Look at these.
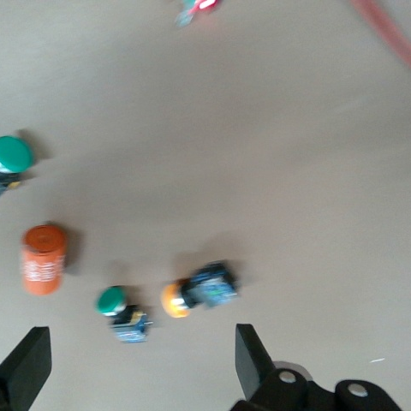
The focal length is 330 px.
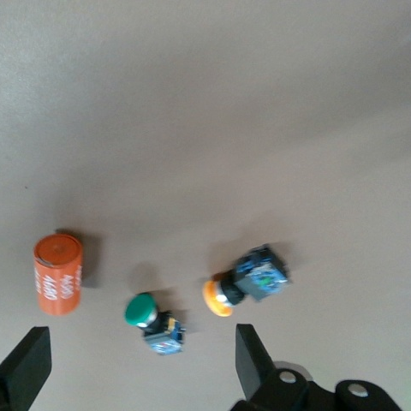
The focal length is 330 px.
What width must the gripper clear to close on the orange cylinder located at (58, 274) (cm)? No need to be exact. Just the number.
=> 4
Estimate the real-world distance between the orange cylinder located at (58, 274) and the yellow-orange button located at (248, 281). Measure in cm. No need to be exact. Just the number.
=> 18
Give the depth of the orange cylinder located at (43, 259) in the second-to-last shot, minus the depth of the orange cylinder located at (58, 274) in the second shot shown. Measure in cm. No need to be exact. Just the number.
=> 5
